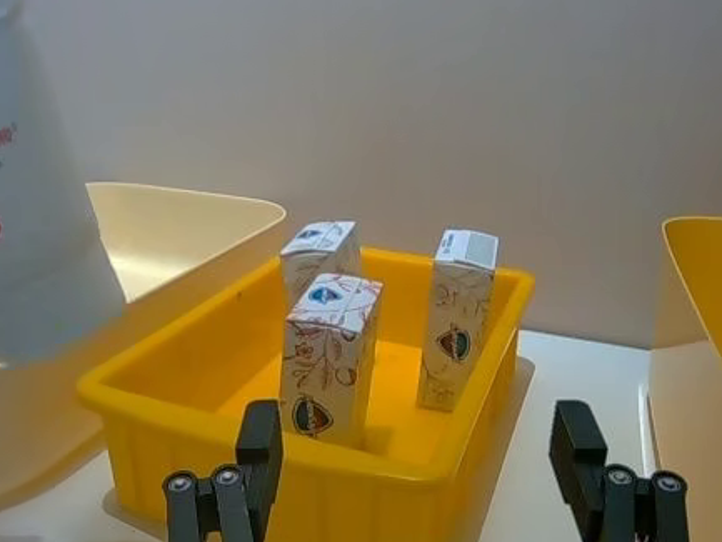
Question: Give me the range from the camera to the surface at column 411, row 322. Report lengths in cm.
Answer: The camera is 48.0 cm from the surface at column 411, row 322.

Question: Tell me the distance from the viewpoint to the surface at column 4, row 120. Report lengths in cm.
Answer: Maybe 19.7 cm.

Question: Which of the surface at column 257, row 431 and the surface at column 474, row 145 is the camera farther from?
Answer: The surface at column 474, row 145 is more distant.

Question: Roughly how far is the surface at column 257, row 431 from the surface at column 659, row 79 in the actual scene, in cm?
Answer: roughly 39.3 cm

